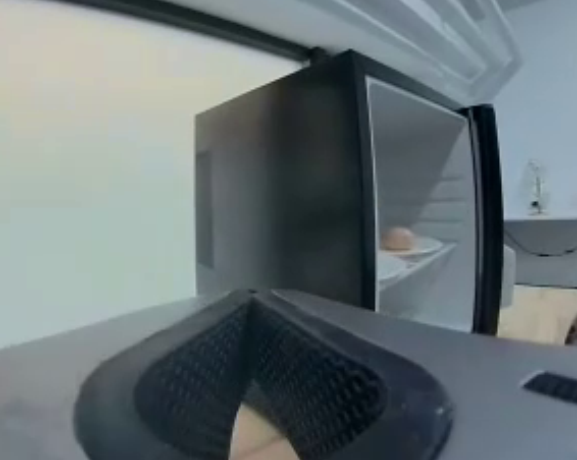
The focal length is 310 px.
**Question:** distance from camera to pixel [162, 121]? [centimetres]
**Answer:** Around 95.0 centimetres.

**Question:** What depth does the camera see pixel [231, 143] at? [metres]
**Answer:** Around 0.425 metres.

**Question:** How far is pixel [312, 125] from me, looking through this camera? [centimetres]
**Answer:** Around 31.2 centimetres.

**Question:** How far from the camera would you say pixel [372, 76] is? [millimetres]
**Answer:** Around 290 millimetres.

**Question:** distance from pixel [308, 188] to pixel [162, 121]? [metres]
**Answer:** Around 0.835 metres.

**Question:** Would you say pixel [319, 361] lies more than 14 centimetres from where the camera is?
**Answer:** No.

